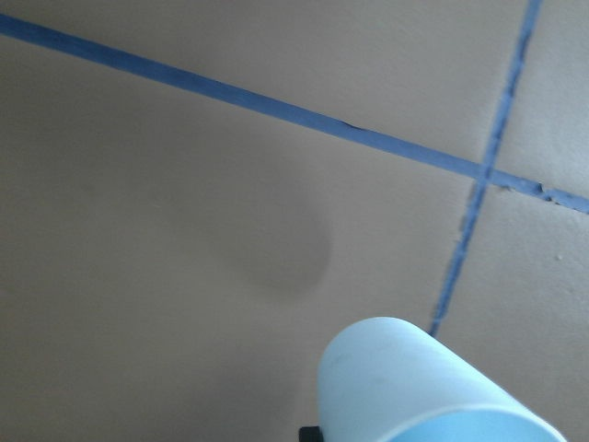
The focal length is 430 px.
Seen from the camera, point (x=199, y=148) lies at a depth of 23.1 cm.
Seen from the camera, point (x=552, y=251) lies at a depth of 27.9 cm.
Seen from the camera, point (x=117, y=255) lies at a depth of 23.0 cm.
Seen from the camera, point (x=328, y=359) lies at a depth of 18.5 cm.
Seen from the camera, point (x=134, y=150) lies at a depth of 22.5 cm.
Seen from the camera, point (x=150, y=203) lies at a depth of 23.0 cm.
